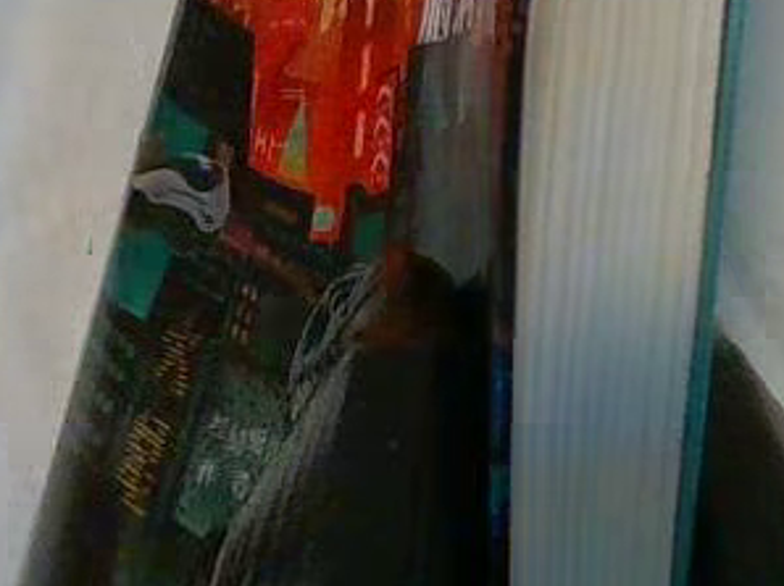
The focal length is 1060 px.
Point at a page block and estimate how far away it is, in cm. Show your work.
Pixel: (611, 240)
Endpoints: (519, 202), (703, 216)
Apparent size = sqrt((703 - 519)**2 + (216 - 202)**2) = 185 px
True size ~ 1.1 cm
Distance from the camera = focal length * true size / apparent size = 1060 * 1.1 / 185 = 6.3 cm
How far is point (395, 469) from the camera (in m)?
0.06
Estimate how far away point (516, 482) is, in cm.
6.3
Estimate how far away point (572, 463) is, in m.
0.06
